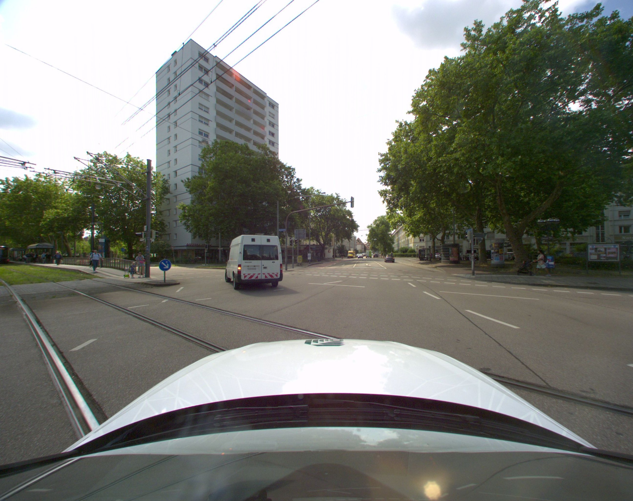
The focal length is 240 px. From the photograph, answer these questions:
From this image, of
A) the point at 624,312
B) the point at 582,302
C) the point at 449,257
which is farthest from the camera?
the point at 449,257

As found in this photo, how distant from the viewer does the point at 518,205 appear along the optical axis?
96.9ft

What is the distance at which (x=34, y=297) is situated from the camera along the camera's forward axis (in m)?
9.17

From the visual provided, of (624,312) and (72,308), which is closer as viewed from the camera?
(624,312)

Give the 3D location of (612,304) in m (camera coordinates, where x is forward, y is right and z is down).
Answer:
(6.87, 8.47, 1.58)

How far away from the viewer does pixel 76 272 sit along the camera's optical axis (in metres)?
20.0

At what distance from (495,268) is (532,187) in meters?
11.8

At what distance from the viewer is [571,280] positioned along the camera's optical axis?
40.0 feet

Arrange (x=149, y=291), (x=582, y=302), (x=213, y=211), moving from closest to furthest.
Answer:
(x=582, y=302) → (x=149, y=291) → (x=213, y=211)

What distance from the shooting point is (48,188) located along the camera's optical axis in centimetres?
4730

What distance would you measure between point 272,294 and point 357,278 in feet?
20.3

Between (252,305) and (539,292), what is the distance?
34.3 feet

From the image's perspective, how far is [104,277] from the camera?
56.3ft

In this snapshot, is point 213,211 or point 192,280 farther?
point 213,211

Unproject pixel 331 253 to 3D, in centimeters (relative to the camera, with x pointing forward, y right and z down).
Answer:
(7986, 345, 128)

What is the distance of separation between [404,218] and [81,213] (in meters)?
59.8

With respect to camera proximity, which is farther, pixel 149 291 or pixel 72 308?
pixel 149 291

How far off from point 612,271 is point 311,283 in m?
19.5

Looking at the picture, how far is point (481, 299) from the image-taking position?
7.51 meters

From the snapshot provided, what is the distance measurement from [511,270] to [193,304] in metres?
22.7

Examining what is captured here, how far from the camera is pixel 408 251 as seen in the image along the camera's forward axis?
74.4m

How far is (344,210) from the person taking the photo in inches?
2328

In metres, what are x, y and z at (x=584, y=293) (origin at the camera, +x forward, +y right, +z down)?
(9.00, 10.01, 1.65)
